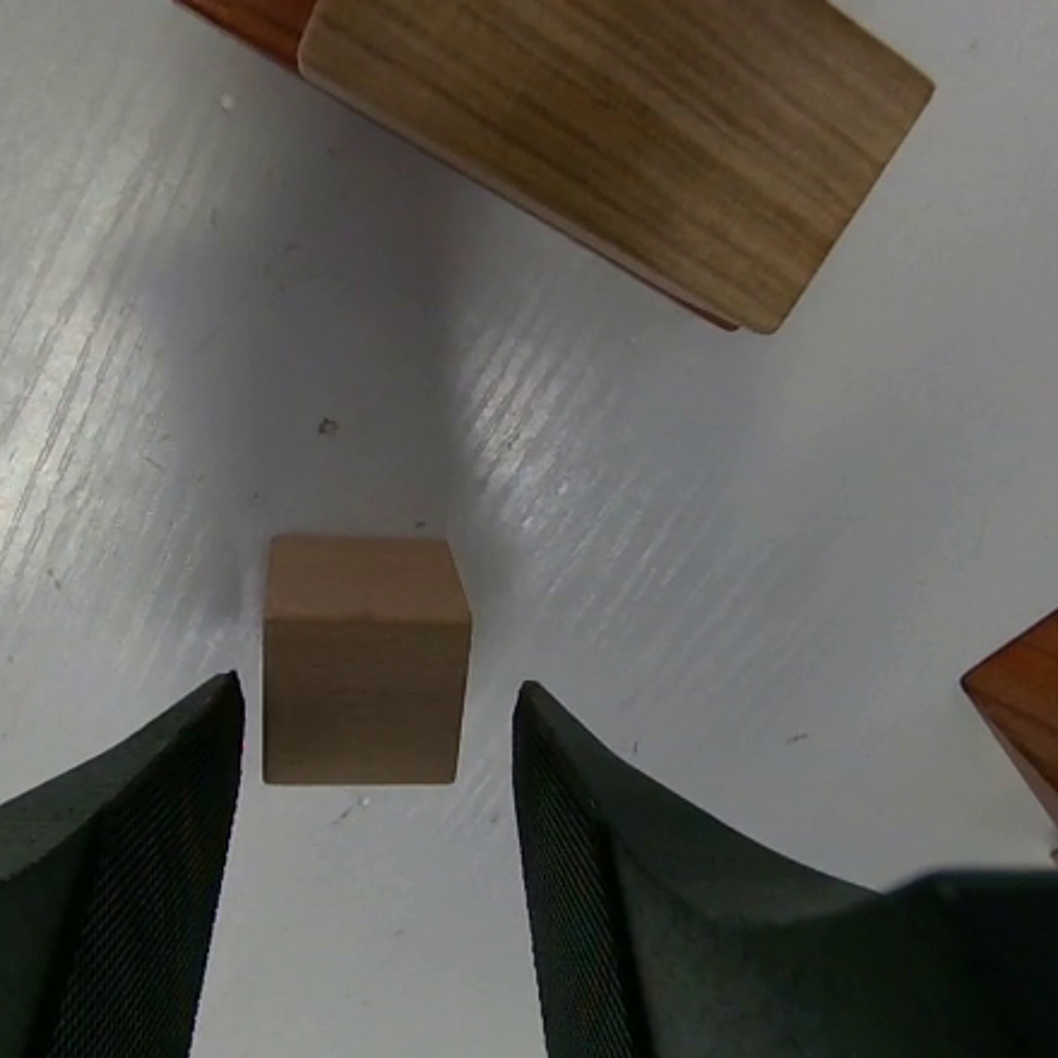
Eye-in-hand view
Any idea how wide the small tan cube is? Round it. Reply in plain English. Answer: I'd put it at 3 centimeters.
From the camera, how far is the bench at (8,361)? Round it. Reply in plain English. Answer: About 14 centimeters.
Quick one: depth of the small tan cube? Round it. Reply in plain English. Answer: Somewhere near 13 centimeters.
